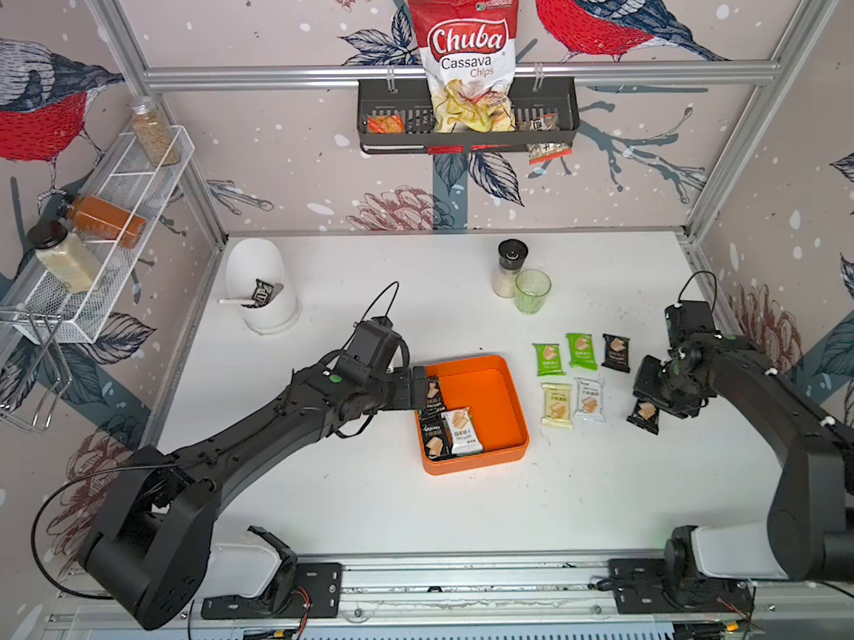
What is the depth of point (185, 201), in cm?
113.8
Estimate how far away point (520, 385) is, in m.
0.969
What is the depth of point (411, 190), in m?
1.199
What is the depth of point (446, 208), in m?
1.233
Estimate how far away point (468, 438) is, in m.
0.869
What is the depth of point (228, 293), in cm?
97.1
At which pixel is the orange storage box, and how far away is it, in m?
(468, 414), 0.902 m
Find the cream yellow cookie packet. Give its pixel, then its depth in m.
(558, 412), 0.914 m
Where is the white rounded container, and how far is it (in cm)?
(254, 269), 102.8 cm
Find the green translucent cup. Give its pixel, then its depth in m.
(531, 285), 1.072 m
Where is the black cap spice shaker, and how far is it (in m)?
(511, 252), 1.031 m
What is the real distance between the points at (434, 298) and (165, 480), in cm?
69.9
